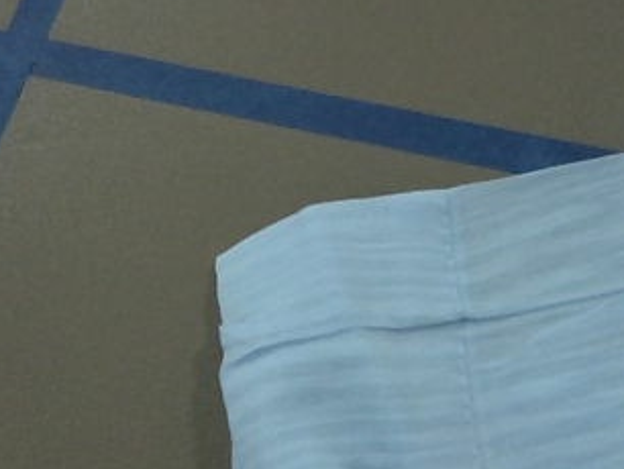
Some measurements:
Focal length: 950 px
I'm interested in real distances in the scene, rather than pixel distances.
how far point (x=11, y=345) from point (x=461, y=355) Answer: 0.088 m
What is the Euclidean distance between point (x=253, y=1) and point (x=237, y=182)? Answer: 0.046 m
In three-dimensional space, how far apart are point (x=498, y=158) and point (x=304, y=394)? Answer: 0.064 m
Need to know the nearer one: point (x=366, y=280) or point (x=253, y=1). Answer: point (x=366, y=280)
